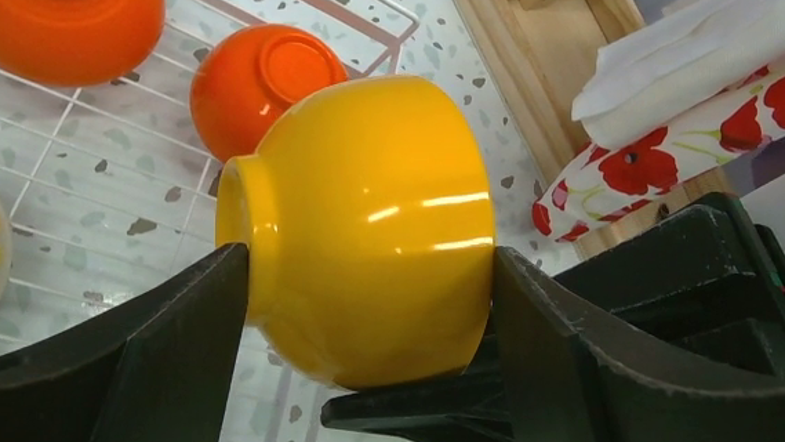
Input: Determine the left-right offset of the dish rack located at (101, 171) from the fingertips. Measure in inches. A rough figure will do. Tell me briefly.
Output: Maybe 7 in left.
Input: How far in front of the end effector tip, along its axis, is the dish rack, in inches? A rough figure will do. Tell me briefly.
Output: Around 6 in forward.
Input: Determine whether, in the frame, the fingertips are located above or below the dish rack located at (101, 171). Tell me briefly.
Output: The fingertips appear below the dish rack located at (101, 171) in the frame.
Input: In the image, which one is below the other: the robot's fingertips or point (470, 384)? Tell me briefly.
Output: Point (470, 384) appears below the robot's fingertips in the image.
